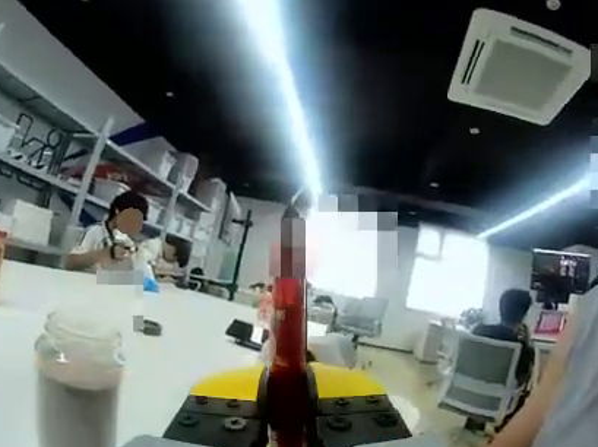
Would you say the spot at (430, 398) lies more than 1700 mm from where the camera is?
yep
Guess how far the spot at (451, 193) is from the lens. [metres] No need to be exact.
4.27 m
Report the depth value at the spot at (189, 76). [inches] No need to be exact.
110 in
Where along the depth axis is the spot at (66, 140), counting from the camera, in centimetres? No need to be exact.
241 cm
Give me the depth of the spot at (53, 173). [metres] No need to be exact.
2.33 m
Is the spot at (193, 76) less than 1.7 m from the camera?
nope
